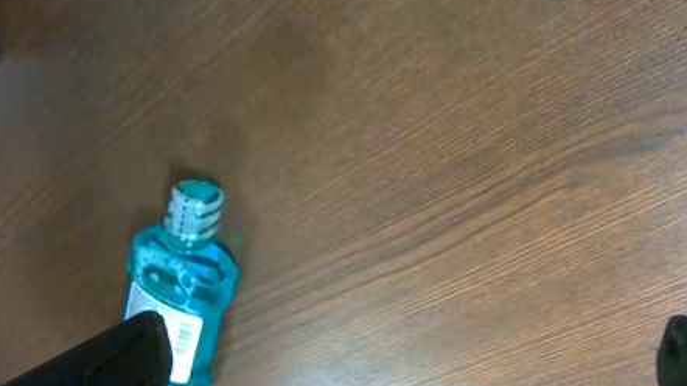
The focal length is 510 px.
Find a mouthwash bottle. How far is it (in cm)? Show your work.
Position in the image: (184, 271)
Opposite edges: (129, 286), (222, 309)
Span in pixels = sqrt((222 - 129)^2 + (309 - 286)^2) = 96 px
True span ≈ 6.2 cm
Distance from the camera = focal length * true span / span in pixels = 510 * 6.2 / 96 = 32.9 cm
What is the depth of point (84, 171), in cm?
37.2
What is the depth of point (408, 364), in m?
0.323
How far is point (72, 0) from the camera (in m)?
0.345
